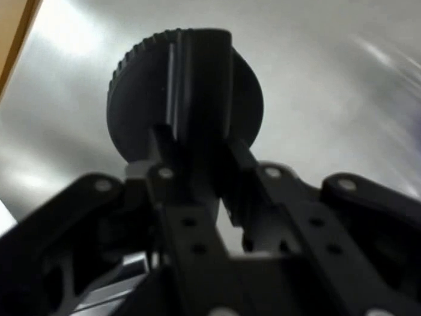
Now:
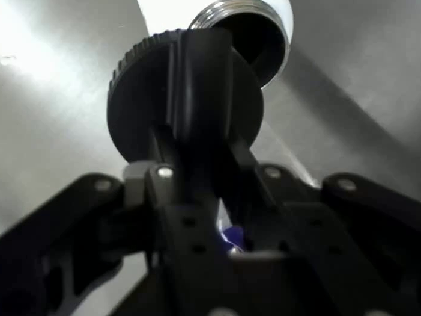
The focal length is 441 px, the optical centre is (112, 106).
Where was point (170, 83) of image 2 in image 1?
moved
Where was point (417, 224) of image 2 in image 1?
on the gripper
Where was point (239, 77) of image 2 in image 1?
on the gripper
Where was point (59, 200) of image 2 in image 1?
on the gripper
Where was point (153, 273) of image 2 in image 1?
on the gripper
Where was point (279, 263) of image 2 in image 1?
on the gripper
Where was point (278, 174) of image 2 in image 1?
on the gripper
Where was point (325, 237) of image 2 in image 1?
on the gripper
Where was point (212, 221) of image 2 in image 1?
on the gripper
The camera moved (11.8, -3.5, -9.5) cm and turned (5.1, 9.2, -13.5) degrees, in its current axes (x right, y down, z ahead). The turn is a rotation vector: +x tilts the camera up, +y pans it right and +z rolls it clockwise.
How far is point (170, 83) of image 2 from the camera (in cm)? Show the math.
Match in image 1: it moved, so can't triangulate
Estimated depth: about 16.2 cm
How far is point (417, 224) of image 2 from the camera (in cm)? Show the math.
Match in image 1: it moves with the camera, so can't triangulate
Estimated depth: about 10.3 cm
